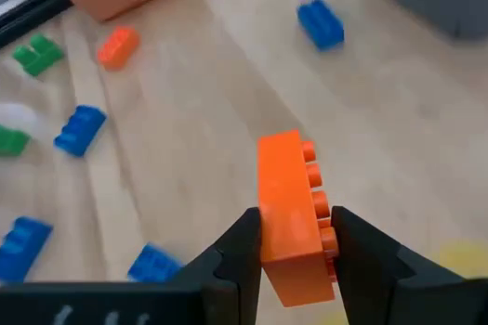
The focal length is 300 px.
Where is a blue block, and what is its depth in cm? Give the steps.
Pixel: (16, 254)
Endpoints: (4, 241), (34, 259)
Size in pixels = sqrt((34 - 4)^2 + (259 - 241)^2) = 35 px
Real size: about 3.4 cm
Distance = focal length * real size / size in pixels = 300 * 3.4 / 35 = 29.1 cm
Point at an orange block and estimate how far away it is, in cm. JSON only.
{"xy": [299, 241], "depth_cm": 9.4}
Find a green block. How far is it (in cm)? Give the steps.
Pixel: (36, 58)
Endpoints: (22, 65), (53, 42)
Size in pixels = sqrt((53 - 22)^2 + (65 - 42)^2) = 39 px
Real size: about 6.0 cm
Distance = focal length * real size / size in pixels = 300 * 6.0 / 39 = 46.2 cm
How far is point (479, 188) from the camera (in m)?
0.237
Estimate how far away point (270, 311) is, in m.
0.234
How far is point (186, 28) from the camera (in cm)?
43.8
